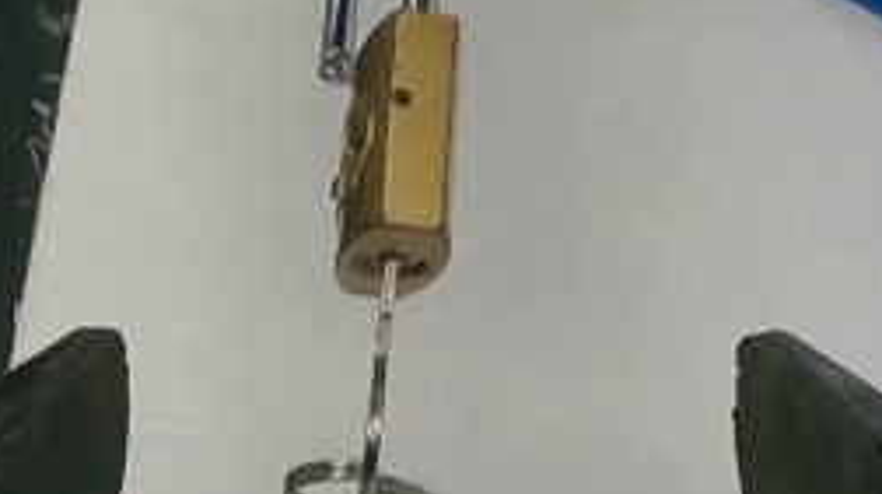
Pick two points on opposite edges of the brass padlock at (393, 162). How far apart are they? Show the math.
True span ≈ 2.7 cm
Edges: (390, 258), (399, 13)
Span in the image = √((399 − 390)² + (258 − 13)²) = 245 px
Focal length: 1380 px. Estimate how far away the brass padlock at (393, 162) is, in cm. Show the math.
Distance = focal length × true span / span in the image = 1380 × 2.7 / 245 = 15.2 cm
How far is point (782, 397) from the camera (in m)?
0.129
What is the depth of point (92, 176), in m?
0.371
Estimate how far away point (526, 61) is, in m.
0.415
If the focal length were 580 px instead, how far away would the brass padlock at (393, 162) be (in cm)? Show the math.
Distance = focal length × true span / span in the image = 580 × 2.7 / 245 = 6.4 cm
